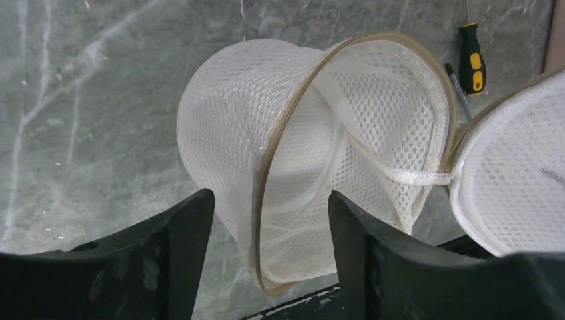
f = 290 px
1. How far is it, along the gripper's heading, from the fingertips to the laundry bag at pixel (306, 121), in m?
roughly 0.127 meters
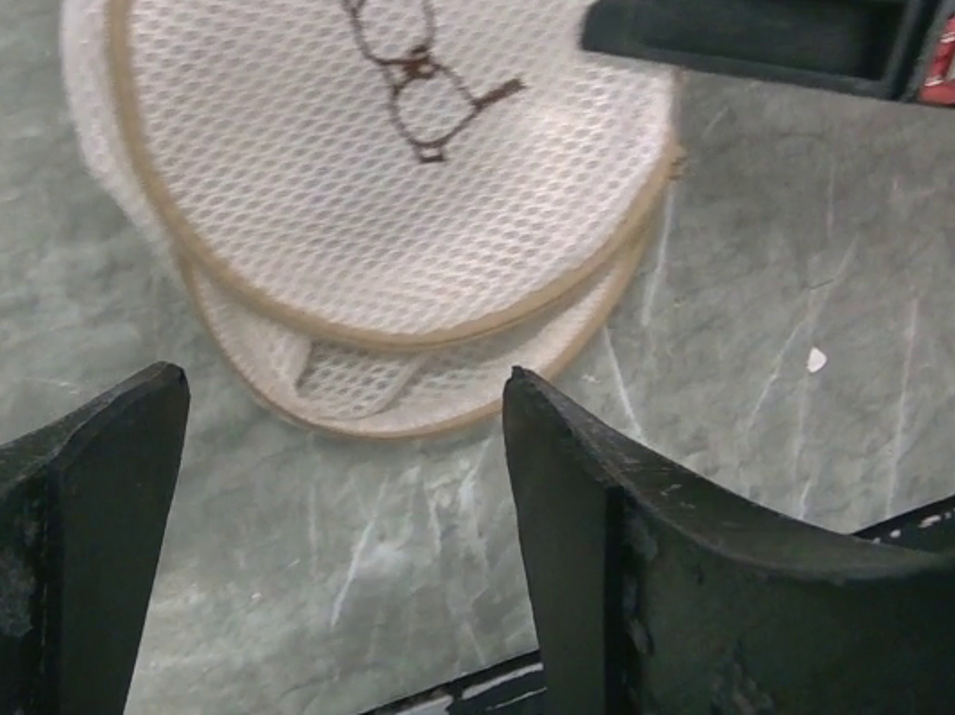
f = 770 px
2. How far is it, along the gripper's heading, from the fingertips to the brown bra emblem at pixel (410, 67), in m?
roughly 0.104 meters
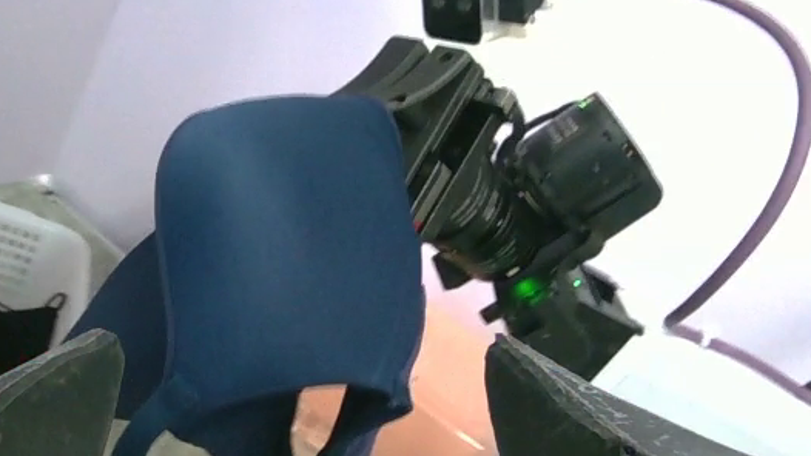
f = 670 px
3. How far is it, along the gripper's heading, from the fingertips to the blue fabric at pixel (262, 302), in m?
roughly 0.053 meters
